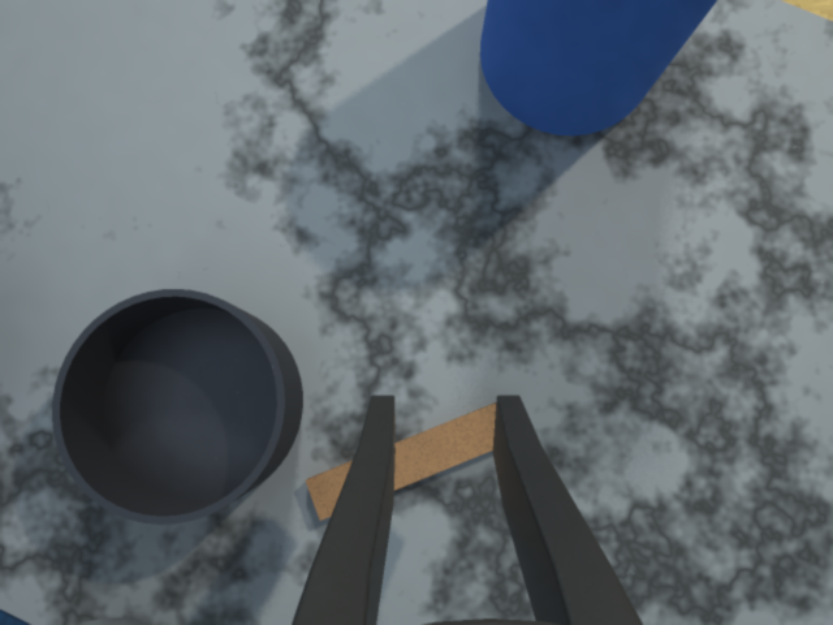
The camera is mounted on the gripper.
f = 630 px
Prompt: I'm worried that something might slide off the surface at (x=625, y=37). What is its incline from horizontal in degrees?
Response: 90°.

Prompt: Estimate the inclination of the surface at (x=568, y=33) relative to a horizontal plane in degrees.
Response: 90°.

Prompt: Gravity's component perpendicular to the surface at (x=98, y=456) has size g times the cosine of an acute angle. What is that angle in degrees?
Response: 89°.

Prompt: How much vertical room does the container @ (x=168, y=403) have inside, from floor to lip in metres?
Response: 0.027 m.

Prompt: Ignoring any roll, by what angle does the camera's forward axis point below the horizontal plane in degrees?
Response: 83°.

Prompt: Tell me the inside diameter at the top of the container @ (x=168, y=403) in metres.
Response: 0.067 m.

